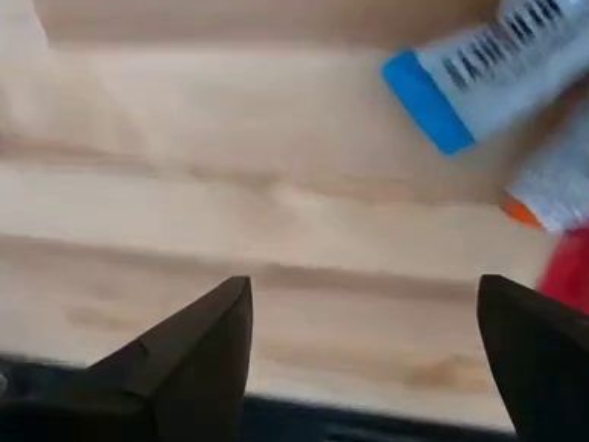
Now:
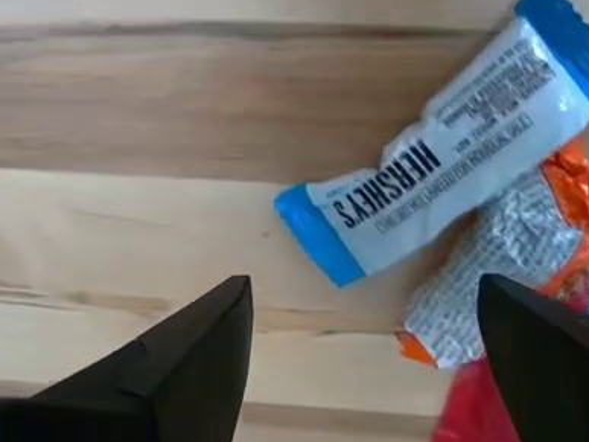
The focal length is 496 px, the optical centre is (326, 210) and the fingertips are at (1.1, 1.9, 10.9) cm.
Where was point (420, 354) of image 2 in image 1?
[528, 217]
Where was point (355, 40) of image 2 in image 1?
out of view
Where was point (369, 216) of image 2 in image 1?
[482, 77]
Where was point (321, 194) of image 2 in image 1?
[432, 58]
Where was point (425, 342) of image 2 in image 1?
[533, 208]
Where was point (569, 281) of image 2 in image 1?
out of view
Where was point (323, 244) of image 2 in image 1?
[431, 111]
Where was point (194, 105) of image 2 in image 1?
out of view
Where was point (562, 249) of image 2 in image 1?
out of view
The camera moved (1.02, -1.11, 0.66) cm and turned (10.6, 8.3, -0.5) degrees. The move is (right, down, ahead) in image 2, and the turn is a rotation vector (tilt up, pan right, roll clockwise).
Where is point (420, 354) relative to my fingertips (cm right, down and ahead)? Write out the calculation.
Match in image 1: (528, 217)
Lens distortion: small
With the camera's turn undone = (528, 217) rotated by (-10.6, -8.3, 0.5) degrees = (451, 309)
Parallax in y = 309 - 354 = -45 px
Pixels from centre = 309 - 210 = 99 px
Depth = (focal length * move down - pixels from centre * move ahead) / parallax = (496 * (-1.11) - 99 * 0.66) / (-45) = (-550.56 - 65.34) / (-45) = -615.9 / (-45) = 13.7 cm
Right of the camera = (x - centre x) * depth / focal length = (420 - 326) * 13.7 / 496 = 2.6 cm
Down from the camera = (y - centre y) * depth / focal length = (354 - 210) * 13.7 / 496 = 4.0 cm
Offset = (right, down, depth) - fingertips = (2.6, 4.0, 13.7) - (1.1, 1.9, 10.9) = (1.5, 2.1, 2.8) cm
Between the fingers? no
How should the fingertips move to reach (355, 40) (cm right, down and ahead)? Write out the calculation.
Match in image 1: out of view, so can't triangulate
Depth by eye ≈ 12.4 cm
Right of the camera = (x - centre x) * depth / focal length = (355 - 326) * 12.4 / 496 = 0.7 cm
Down from the camera = (y - centre y) * depth / focal length = (40 - 210) * 12.4 / 496 = -4.2 cm
Offset = (right, down, depth) - fingertips = (0.7, -4.2, 12.4) - (1.1, 1.9, 10.9) = (-0.4, -6.1, 1.5) cm
Between the fingers? no
